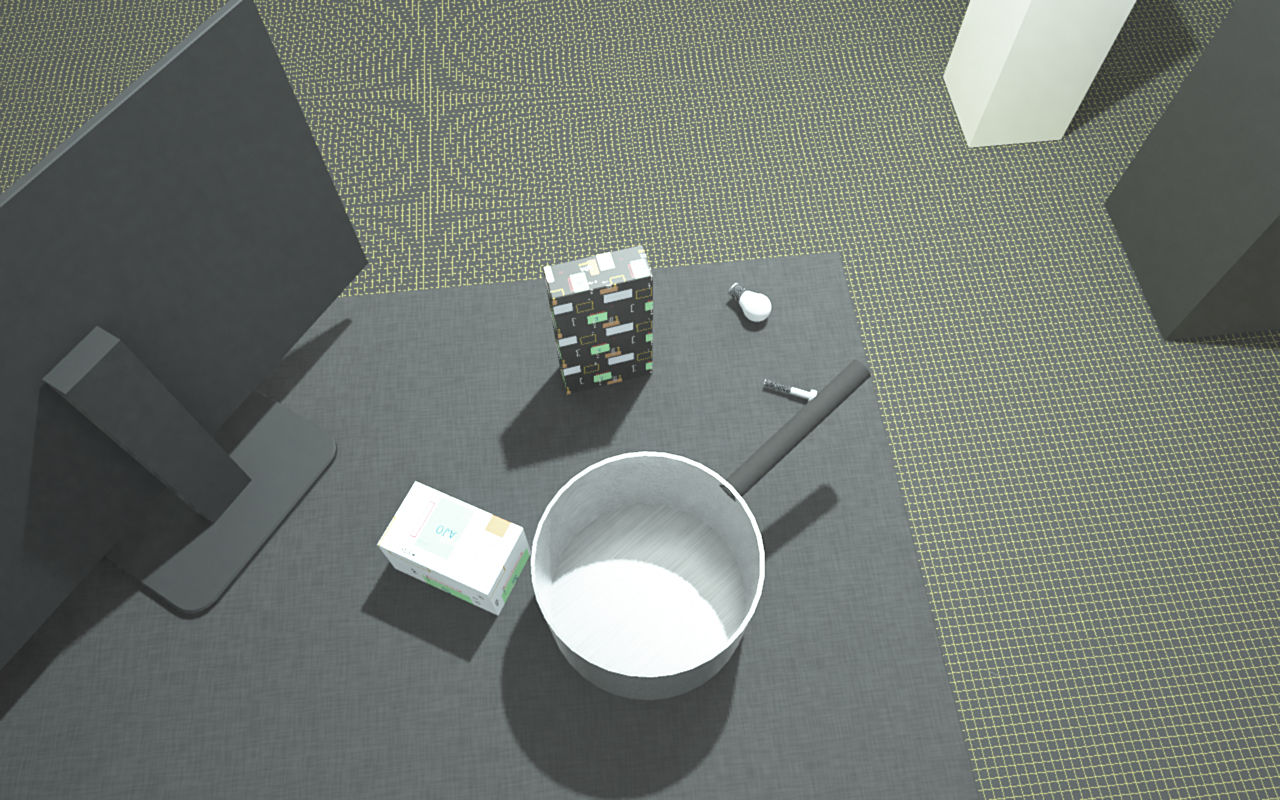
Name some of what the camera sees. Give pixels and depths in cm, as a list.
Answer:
- box [456, 547]: 85.5 cm
- bulb [751, 303]: 102.9 cm

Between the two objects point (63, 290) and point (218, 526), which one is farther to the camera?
point (218, 526)

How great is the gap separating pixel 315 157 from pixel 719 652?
56.7cm

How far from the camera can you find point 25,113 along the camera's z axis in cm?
230.9

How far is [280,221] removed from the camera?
0.853 m

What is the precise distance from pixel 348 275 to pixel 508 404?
21.5 centimetres

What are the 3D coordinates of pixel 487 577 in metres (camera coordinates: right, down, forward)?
(-0.137, 0.159, 0.841)

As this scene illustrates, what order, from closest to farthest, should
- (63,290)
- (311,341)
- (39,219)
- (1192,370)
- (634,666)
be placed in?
(39,219), (63,290), (634,666), (311,341), (1192,370)

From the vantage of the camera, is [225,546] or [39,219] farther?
[225,546]

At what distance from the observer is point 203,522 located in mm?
933

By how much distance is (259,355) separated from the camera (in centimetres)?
91.5

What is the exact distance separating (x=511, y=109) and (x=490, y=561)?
5.574ft

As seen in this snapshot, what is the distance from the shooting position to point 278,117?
0.791 meters

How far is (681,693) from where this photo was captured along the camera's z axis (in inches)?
33.74

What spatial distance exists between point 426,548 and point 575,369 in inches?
9.42

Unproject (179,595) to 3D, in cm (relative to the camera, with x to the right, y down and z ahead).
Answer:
(-44.2, 18.7, 89.8)

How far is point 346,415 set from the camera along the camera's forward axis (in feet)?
3.280

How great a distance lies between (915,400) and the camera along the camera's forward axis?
6.271 ft
